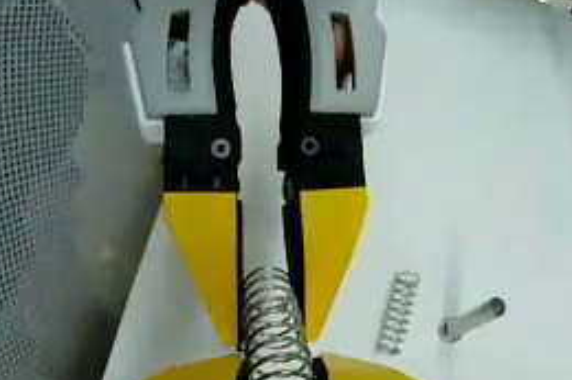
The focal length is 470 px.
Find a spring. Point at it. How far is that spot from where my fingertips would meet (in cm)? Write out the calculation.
Where the fingertips would meet: pixel (278, 373), depth ≈ 12.5 cm
Spring: pixel (273, 330), depth ≈ 12.4 cm
Ahead = object depth − fingertip depth = 12.4 − 12.5 = -0.1 cm
Right of the fingertips ≈ -0.1 cm
Down from the fingertips ≈ -1.4 cm
Total distance = √(ahead² + right² + down²) = √((-0.1)² + (-0.1)² + (-1.4)²) = 1.4 cm
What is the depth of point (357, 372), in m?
0.098
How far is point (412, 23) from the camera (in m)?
0.421
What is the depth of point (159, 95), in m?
0.132
